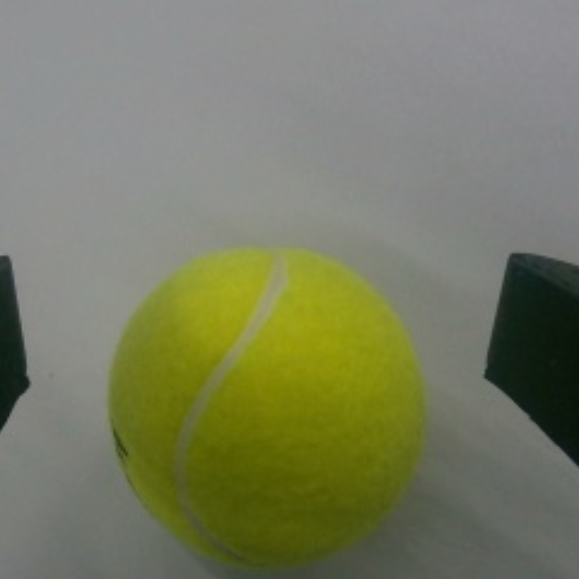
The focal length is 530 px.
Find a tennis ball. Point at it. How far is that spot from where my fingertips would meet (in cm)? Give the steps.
Where the fingertips would meet: at (260, 319), depth ≈ 11.2 cm
Tennis ball: at (268, 406), depth ≈ 8.5 cm
Ahead = object depth - fingertip depth = 8.5 - 11.2 = -2.7 cm
Right of the fingertips ≈ -0.1 cm
Down from the fingertips ≈ 1.2 cm
Distance = sqrt(ahead^2 + right^2 + down^2) = sqrt((-2.7)^2 + (-0.1)^2 + 1.2^2) = 3.0 cm
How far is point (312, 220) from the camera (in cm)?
16.2
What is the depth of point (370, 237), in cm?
15.5
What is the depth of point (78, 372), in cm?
16.2
